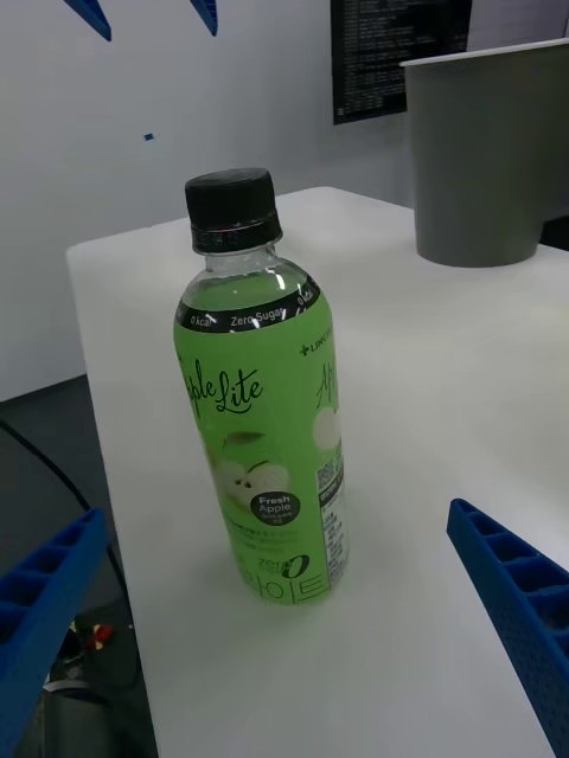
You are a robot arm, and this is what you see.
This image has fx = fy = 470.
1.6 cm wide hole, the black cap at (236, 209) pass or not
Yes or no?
no
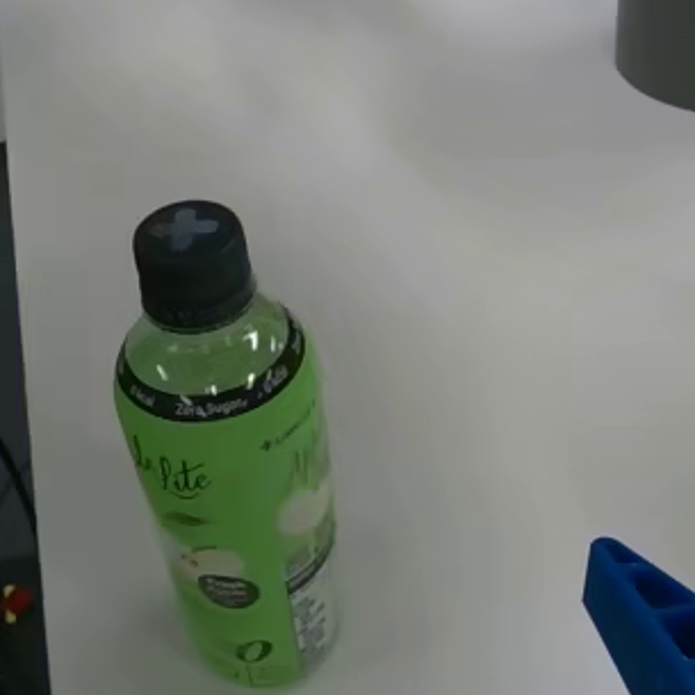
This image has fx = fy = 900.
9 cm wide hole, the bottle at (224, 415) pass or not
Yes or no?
yes
